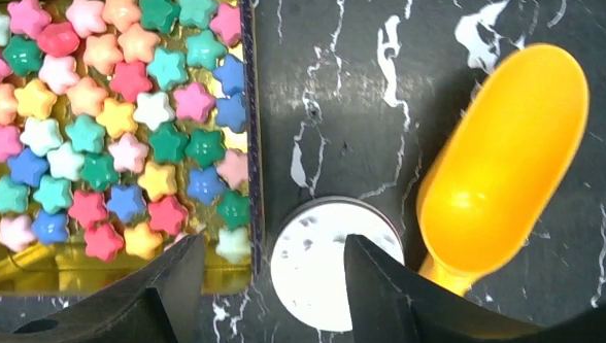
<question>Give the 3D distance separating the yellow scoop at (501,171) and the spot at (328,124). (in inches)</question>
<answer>4 in or so.</answer>
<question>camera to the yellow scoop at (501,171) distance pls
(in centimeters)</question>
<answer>About 25 cm from the camera.</answer>
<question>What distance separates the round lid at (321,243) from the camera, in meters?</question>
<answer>0.27 m, roughly.</answer>
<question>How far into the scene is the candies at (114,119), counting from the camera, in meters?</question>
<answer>0.26 m or so.</answer>
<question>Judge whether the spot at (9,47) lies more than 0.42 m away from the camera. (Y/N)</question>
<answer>N</answer>
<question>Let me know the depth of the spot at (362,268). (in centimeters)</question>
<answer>I'd say 12 cm.</answer>
